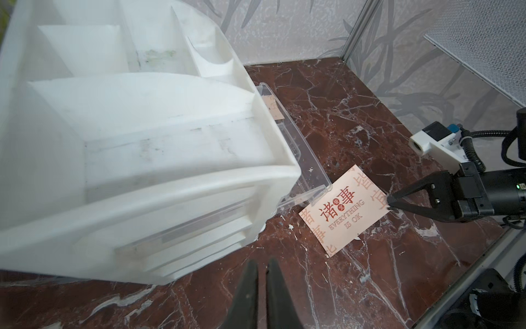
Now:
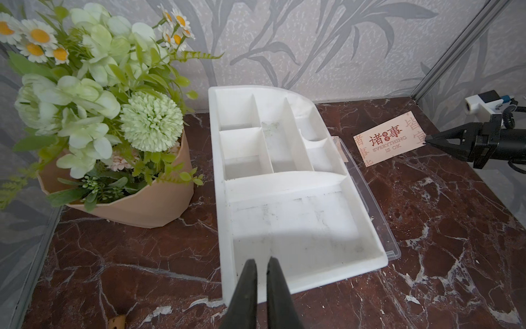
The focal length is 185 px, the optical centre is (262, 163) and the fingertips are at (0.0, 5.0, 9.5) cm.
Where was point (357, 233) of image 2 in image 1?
[271, 156]
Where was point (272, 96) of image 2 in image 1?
[152, 5]
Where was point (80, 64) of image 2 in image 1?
out of view
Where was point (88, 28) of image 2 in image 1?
out of view
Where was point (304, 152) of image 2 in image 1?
[194, 65]
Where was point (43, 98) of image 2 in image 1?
out of view
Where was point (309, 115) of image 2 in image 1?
[216, 43]
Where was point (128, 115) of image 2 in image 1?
out of view
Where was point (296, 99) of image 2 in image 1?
[188, 13]
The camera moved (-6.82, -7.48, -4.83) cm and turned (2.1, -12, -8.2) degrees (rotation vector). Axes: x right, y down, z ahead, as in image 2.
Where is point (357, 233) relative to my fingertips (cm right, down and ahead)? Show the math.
Match in image 1: (271, 156)
Lens distortion: small, but non-square pixels can throw off triangulation
Estimated depth: about 22.4 cm
Right of the camera: about 11.6 cm
Down from the camera: about 8.0 cm
Offset = (right, down, depth) - fingertips = (11.6, 8.0, 22.4) - (0.0, 5.0, 9.5) = (11.6, 3.0, 12.9) cm
Between the fingers? no
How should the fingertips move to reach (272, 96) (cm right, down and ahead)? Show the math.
Match in image 1: (152, 5)
Lens distortion: small
With the camera's turn undone = (152, 5) rotated by (-2.1, 12, 8.2) degrees = (221, 18)
Parallax in y = 18 - 96 = -78 px
Pixels from centre = 18 - 163 = -145 px
Depth = (focal length * move down - pixels from centre * move ahead) / parallax = (185 * (-7.48) - (-145) * (-4.83)) / (-78) = (-1383.8 - 700.35) / (-78) = -2084.15 / (-78) = 26.7 cm
Right of the camera: about 1.5 cm
Down from the camera: about -9.1 cm
Offset = (right, down, depth) - fingertips = (1.5, -9.1, 26.7) - (0.0, 5.0, 9.5) = (1.5, -14.1, 17.2) cm
Between the fingers? no
